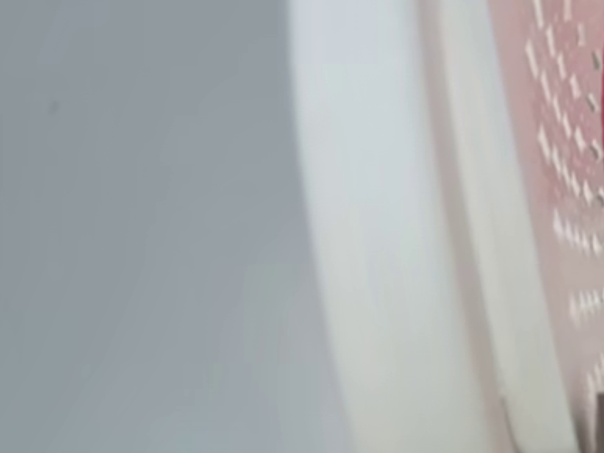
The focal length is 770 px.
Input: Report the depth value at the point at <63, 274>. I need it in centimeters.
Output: Roughly 37.2 cm.
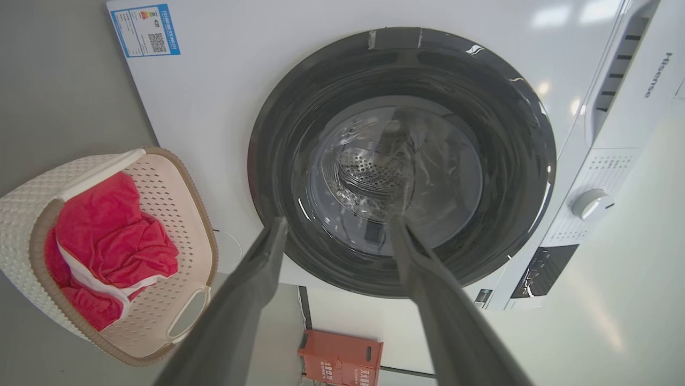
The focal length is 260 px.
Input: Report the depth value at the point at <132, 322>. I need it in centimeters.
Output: Roughly 42.2 cm.
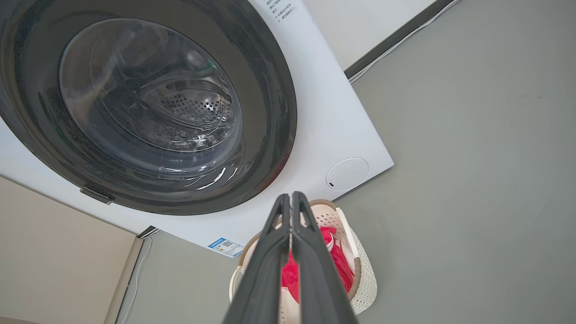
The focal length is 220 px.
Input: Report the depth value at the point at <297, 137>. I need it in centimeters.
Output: Roughly 45.4 cm.
